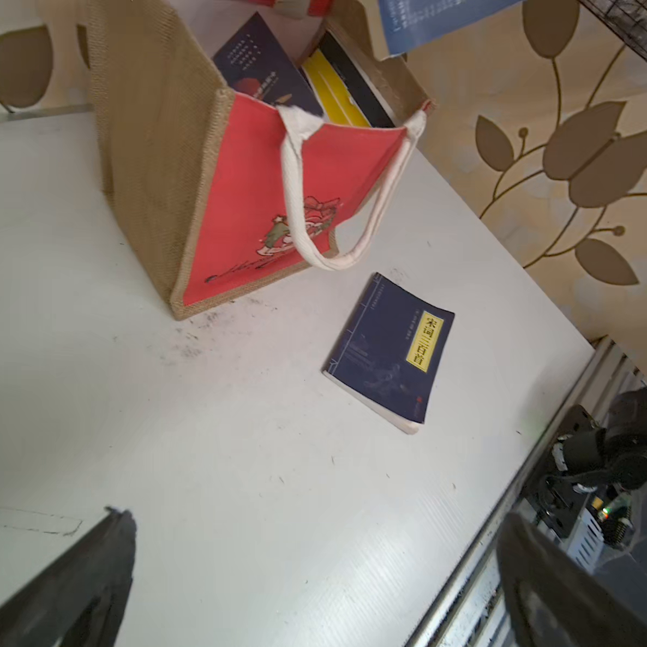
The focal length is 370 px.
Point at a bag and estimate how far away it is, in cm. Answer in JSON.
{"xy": [225, 219], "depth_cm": 31.5}
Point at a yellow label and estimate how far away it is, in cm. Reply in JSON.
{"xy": [425, 339], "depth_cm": 50.1}
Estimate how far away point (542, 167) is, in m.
0.665
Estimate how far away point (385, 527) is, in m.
0.381
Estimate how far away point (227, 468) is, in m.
0.356
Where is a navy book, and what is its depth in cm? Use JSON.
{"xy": [385, 359], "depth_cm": 46.4}
